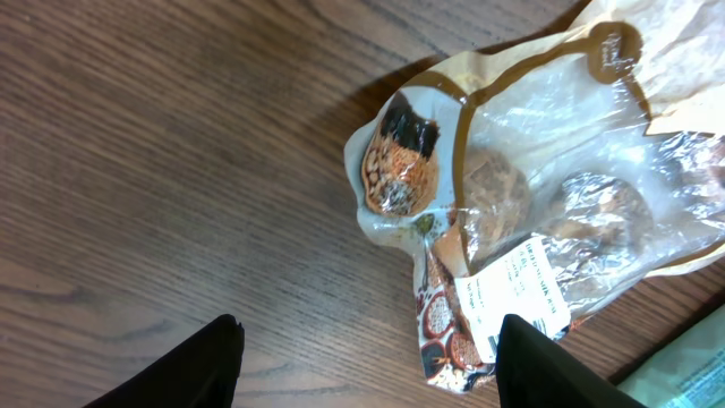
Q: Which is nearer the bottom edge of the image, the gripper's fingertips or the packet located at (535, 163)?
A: The gripper's fingertips
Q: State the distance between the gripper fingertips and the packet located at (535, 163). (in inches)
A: Approximately 3.7 in
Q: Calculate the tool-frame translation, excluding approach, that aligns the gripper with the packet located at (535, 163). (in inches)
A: 2.6 in to the right and 1.0 in up
